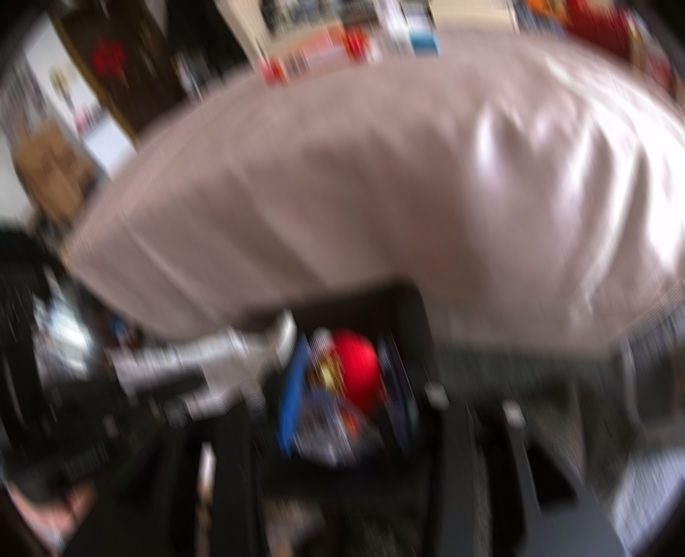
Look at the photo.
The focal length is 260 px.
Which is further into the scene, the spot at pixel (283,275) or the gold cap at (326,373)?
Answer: That would be the spot at pixel (283,275).
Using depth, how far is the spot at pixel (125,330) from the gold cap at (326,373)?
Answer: It comes to 89.6 cm.
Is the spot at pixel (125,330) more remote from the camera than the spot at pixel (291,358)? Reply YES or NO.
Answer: YES.
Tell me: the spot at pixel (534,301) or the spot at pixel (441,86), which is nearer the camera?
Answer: I'd say the spot at pixel (441,86).
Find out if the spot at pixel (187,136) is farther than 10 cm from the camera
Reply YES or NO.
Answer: YES.
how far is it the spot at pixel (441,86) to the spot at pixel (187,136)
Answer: Just about 26.4 cm.
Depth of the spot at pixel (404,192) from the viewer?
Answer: Approximately 13.0 cm.
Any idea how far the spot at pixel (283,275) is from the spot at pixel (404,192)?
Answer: Around 13.9 cm, point to point.
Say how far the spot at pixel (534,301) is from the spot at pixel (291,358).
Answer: Estimated: 20.1 cm.
